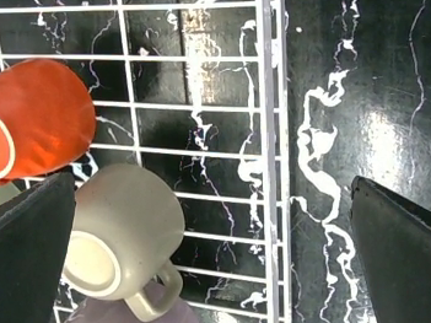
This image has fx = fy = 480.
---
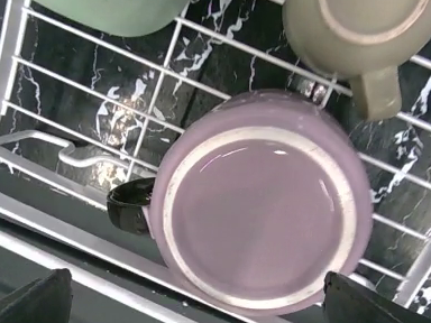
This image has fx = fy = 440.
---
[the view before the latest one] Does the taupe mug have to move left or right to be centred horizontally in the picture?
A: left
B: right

B: right

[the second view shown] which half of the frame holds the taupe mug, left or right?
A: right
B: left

A: right

